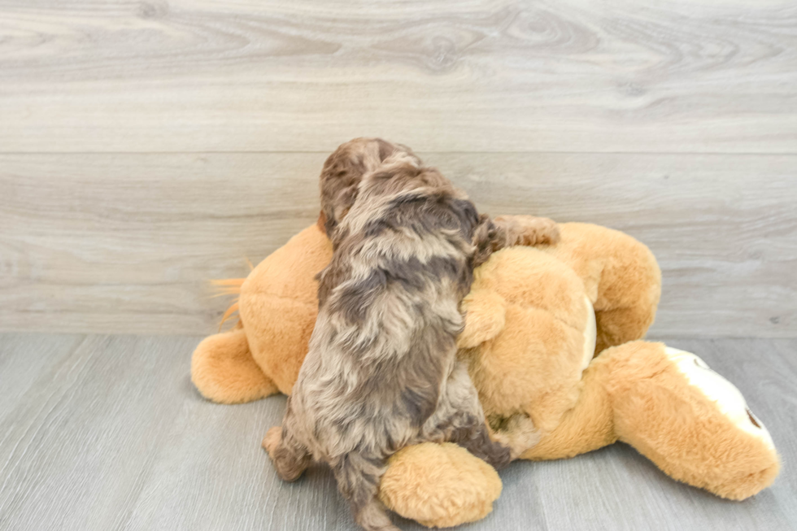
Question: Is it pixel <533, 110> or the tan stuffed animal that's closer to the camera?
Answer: The tan stuffed animal

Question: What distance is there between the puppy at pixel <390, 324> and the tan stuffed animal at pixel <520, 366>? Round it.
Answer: 5 inches

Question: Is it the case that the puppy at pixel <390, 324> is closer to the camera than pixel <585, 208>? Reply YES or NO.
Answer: YES

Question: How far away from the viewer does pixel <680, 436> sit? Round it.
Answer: 23 inches

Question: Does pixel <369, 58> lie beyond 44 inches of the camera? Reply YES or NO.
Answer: NO

